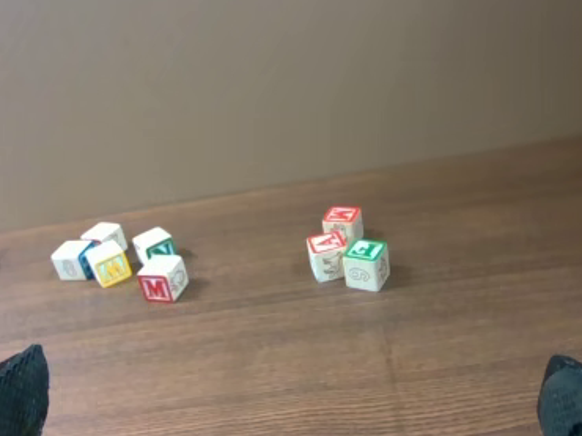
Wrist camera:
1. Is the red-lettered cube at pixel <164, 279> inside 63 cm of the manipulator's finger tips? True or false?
True.
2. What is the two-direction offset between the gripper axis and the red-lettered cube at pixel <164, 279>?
Left: 11.4 cm; down: 18.1 cm.
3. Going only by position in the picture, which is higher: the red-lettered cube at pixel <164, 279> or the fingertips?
The red-lettered cube at pixel <164, 279>.
